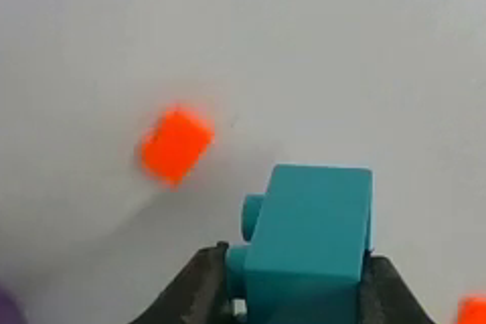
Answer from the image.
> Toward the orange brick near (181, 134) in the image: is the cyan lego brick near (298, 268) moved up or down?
Up.
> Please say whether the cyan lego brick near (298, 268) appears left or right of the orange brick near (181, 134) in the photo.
Right.
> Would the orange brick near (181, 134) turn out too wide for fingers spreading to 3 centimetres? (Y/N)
N.
